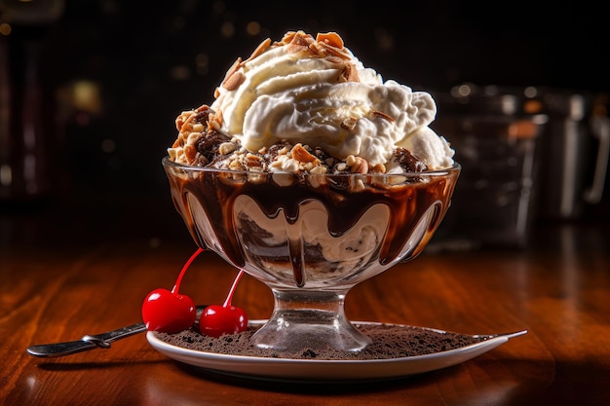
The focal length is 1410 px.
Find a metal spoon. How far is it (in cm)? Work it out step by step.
Position in the image: (90, 342)
Edge pixels: (29, 353), (207, 305)
Apparent size = sqrt((207 - 29)^2 + (353 - 305)^2) = 184 px
True size: about 7.6 cm
Distance from the camera = focal length * true size / apparent size = 1410 * 7.6 / 184 = 58.2 cm
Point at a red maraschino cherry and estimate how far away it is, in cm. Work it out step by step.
Position in the image: (170, 307)
Edge pixels: (156, 330), (202, 249)
Apparent size = sqrt((202 - 156)^2 + (330 - 249)^2) = 93 px
True size: about 4.0 cm
Distance from the camera = focal length * true size / apparent size = 1410 * 4.0 / 93 = 60.6 cm
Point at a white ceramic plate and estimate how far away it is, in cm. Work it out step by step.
Position in the image: (324, 367)
Edge pixels: (158, 350), (523, 332)
Apparent size = sqrt((523 - 158)^2 + (350 - 332)^2) = 365 px
True size: about 13.9 cm
Distance from the camera = focal length * true size / apparent size = 1410 * 13.9 / 365 = 53.7 cm
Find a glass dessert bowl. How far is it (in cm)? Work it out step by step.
Position in the image: (309, 239)
Edge pixels: (189, 230), (429, 239)
Apparent size = sqrt((429 - 189)^2 + (239 - 230)^2) = 240 px
True size: about 9.6 cm
Distance from the camera = focal length * true size / apparent size = 1410 * 9.6 / 240 = 56.4 cm
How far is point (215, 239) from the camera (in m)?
0.58
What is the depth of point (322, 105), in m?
0.57
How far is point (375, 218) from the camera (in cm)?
55.6
